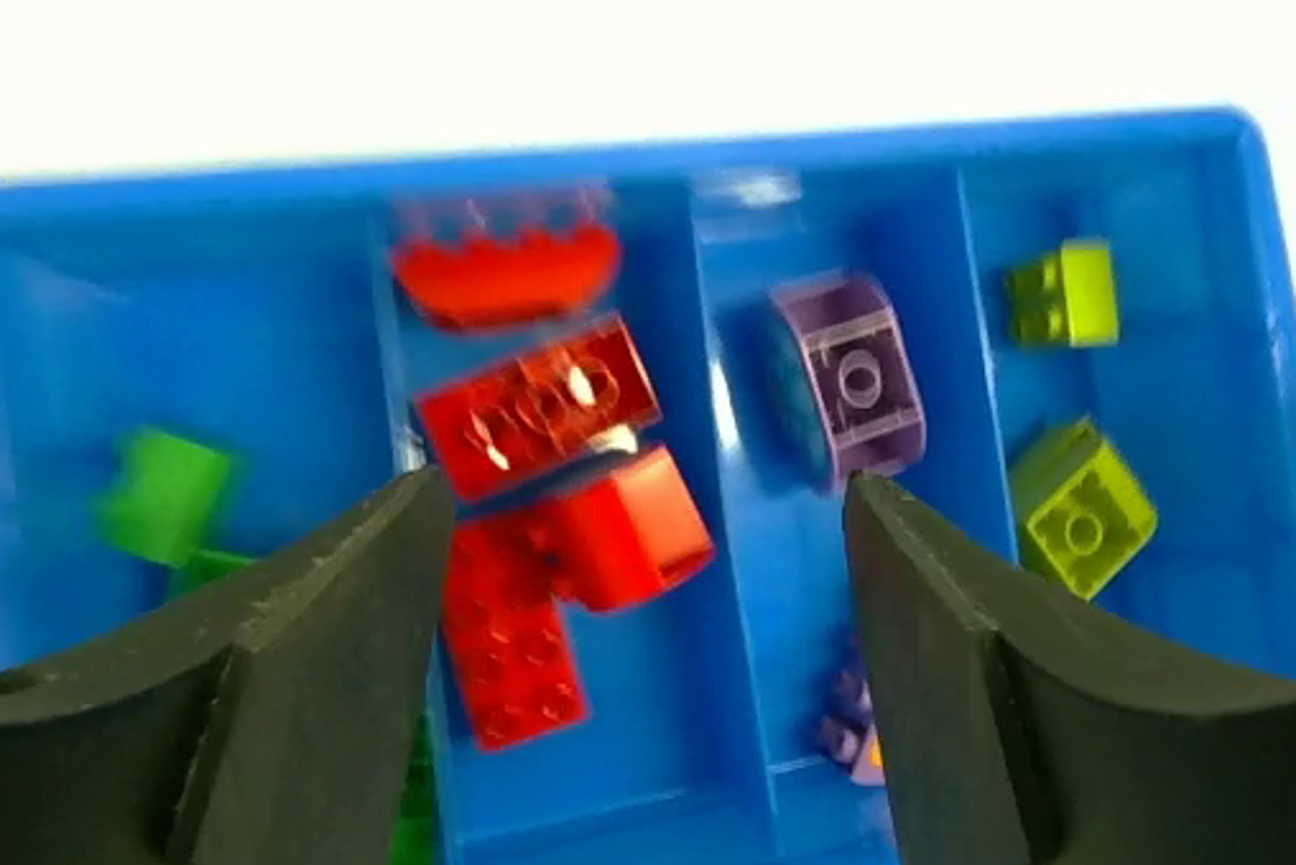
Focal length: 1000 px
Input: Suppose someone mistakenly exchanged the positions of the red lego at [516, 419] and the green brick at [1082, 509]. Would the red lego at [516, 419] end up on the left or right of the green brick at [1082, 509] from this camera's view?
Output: Right.
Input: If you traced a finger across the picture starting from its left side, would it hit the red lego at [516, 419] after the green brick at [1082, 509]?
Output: No.
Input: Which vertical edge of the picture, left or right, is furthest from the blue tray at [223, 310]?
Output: Right.
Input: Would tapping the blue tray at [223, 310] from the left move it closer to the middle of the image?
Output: Yes.
